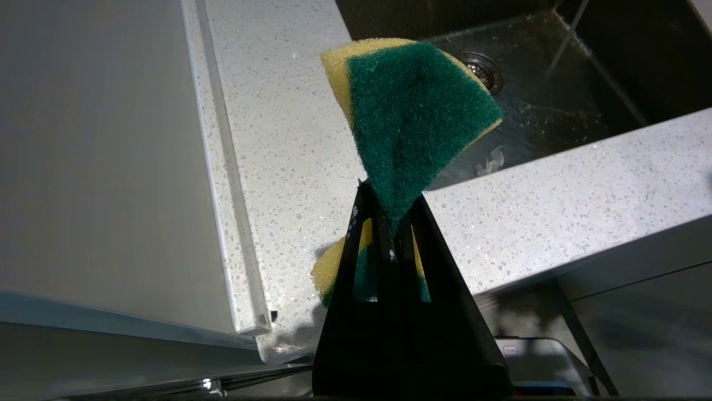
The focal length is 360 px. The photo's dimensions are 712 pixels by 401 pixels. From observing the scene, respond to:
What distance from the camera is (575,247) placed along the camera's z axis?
292 millimetres

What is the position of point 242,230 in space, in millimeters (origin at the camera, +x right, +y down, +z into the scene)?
(-88, 18, 285)

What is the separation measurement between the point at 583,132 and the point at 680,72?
13.2 centimetres

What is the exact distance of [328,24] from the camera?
1.249 ft

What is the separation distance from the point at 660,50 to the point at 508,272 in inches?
18.55

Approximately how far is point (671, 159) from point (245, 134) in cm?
37.9

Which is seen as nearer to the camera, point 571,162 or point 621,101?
point 571,162

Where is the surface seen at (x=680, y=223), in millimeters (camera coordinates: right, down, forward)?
(267, 12, 298)

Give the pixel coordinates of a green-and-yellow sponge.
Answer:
(411, 117)

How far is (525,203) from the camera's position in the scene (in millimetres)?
309

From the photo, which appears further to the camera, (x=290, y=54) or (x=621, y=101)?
(x=621, y=101)

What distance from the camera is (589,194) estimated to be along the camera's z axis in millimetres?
311

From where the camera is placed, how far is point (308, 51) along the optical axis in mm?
365

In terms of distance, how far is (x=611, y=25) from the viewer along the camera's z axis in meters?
0.579

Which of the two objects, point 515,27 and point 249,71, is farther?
point 515,27

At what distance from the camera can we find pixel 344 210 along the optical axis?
0.303m

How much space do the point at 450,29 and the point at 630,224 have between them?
49.1cm

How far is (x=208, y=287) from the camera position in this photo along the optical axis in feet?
0.757
